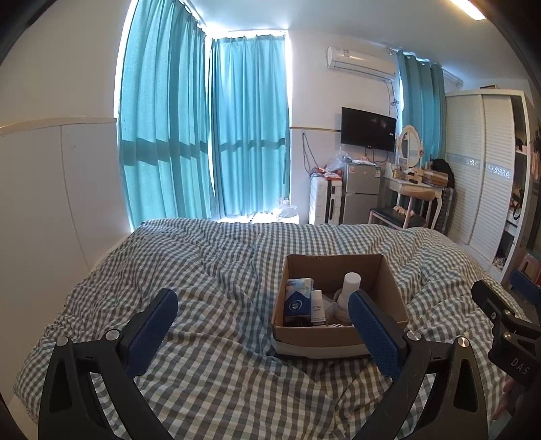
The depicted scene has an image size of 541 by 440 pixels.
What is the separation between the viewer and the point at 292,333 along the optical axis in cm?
27.8

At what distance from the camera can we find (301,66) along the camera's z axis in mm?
1807

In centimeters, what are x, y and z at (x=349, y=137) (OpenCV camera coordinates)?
(98.4, -106.6, 204.3)

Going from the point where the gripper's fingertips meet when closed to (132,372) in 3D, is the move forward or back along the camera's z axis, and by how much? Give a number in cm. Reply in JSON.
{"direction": "back", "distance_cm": 7.6}

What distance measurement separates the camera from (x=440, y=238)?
635 millimetres

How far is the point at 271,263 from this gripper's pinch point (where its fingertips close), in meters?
0.447

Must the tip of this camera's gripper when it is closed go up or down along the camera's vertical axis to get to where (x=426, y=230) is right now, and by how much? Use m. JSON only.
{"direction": "up", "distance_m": 0.042}

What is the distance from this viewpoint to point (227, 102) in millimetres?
2095

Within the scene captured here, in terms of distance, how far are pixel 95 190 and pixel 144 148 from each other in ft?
1.816

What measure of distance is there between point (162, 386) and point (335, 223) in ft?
6.987

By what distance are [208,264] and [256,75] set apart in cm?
238.0

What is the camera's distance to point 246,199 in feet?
8.486

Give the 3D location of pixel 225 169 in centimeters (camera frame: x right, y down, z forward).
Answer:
(-45.7, -75.5, 242.2)

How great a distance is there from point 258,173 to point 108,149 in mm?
1921

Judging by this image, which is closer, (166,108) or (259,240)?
(259,240)

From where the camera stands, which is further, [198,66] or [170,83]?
[198,66]

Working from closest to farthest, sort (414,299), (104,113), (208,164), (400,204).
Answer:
(414,299) → (104,113) → (400,204) → (208,164)

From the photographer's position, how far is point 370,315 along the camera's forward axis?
3.28 inches

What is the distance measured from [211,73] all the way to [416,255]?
259.8 cm

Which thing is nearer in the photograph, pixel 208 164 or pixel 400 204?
pixel 400 204

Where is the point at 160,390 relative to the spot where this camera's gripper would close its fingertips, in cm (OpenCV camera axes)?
(-12.4, 15.9, 4.6)

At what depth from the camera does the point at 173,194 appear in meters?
1.459

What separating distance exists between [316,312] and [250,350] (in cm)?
13.4

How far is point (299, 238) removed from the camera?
2.267 ft

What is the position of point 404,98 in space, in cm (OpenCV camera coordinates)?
(179.8, -168.4, 175.6)

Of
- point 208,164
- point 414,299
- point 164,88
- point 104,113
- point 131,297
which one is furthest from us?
point 208,164

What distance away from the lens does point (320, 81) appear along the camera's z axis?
6.118 feet
